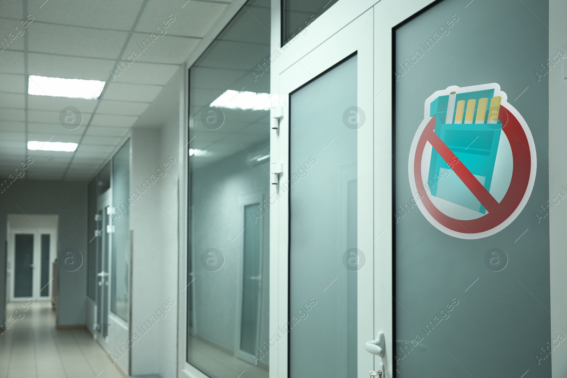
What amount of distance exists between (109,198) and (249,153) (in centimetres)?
592

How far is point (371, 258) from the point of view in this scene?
5.40 feet

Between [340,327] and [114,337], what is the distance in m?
6.03

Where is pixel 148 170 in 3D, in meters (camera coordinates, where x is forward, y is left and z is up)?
(6.35, 1.70, 0.23)

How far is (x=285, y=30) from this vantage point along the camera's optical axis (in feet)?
8.01

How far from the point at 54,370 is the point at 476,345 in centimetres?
652

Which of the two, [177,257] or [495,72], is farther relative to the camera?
[177,257]

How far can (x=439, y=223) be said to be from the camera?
1359 mm

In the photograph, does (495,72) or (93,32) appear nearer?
(495,72)

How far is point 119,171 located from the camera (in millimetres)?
7297

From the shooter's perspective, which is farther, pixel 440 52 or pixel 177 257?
pixel 177 257

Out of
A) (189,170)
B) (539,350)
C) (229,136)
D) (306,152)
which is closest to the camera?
(539,350)

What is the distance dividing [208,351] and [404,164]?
2.38 metres

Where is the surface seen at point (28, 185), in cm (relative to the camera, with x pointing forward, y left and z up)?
(1094, 553, 8)

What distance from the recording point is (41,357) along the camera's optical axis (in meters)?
7.28

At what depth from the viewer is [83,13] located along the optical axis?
3.21 m

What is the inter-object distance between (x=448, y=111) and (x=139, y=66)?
336 centimetres

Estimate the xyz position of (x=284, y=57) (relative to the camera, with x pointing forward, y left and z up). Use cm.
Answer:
(239, -1, 62)

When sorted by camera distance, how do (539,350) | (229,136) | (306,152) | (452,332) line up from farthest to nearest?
(229,136) → (306,152) → (452,332) → (539,350)

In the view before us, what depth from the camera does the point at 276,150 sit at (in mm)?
2395

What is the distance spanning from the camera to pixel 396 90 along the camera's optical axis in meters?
1.57

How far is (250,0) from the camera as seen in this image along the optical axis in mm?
2896

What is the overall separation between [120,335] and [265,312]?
4.79m
